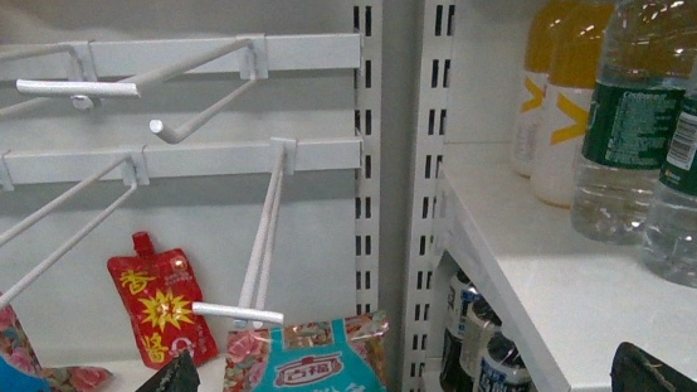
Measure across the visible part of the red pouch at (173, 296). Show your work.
True size ≈ 8.7 cm
Edge pixels: (129, 313), (198, 287)
Size in the image = √((198 - 129)² + (313 - 287)²) = 74 px
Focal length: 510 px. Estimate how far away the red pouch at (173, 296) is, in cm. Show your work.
Distance = focal length × true size / size in the image = 510 × 8.7 / 74 = 60.0 cm
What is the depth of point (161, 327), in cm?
59.0
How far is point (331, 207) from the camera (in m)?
0.57
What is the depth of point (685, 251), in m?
0.33
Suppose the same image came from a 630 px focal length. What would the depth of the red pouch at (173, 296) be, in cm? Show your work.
Distance = focal length × true size / size in the image = 630 × 8.7 / 74 = 74.1 cm
